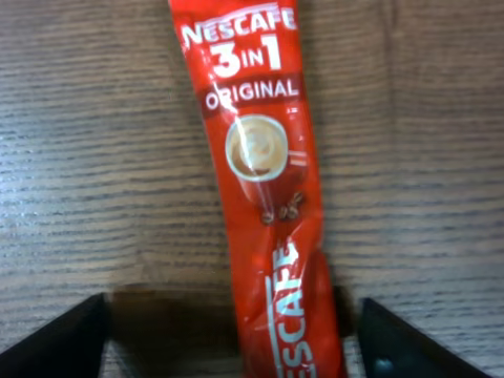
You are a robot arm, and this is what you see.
Question: tell me up or down in the wrist image to point at the red stick pack located at (236, 33)
Answer: Per the wrist feed, pointing the jaws at the red stick pack located at (236, 33) needs a move up.

Question: How far in front of the tool tip does the red stick pack located at (236, 33) sit along the tool axis, ignoring sideways offset?
Answer: The red stick pack located at (236, 33) lies ahead of the gripper tips, along the gripper axis, by 2.2 centimeters.

